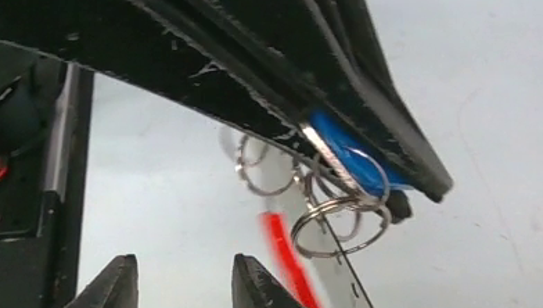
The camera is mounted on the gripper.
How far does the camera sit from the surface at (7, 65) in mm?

Roughly 404 millimetres

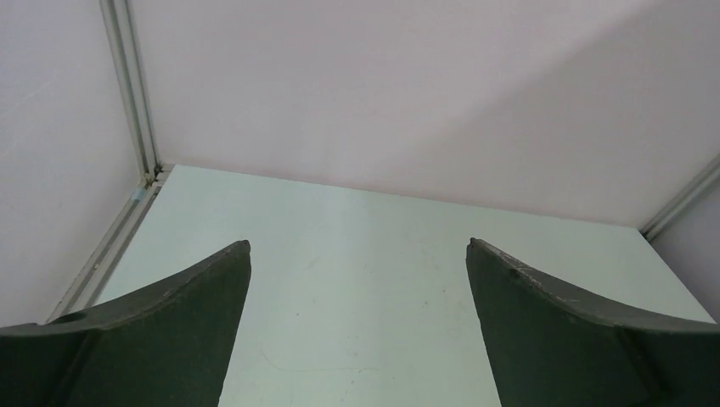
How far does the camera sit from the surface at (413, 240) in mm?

Roughly 714 millimetres

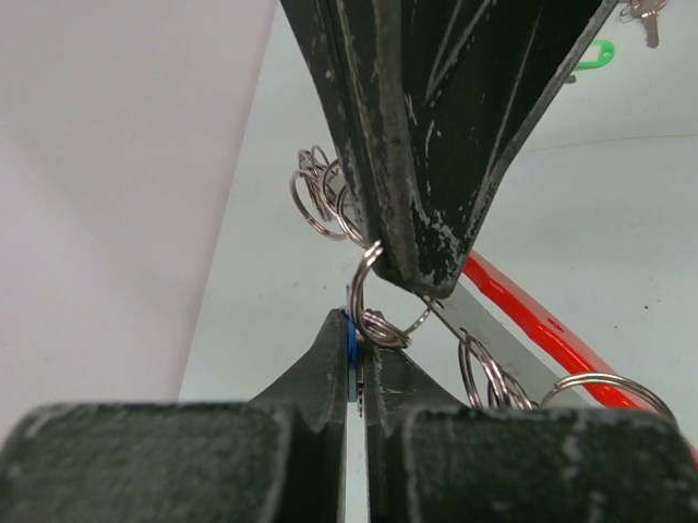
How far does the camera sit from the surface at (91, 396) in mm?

Roughly 605 millimetres

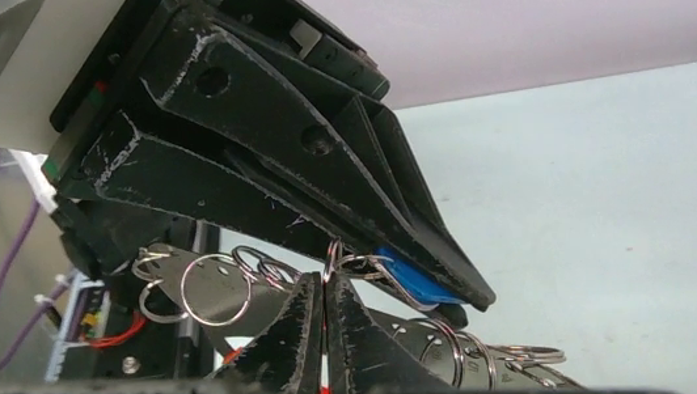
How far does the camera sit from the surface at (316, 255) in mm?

Roughly 170 millimetres

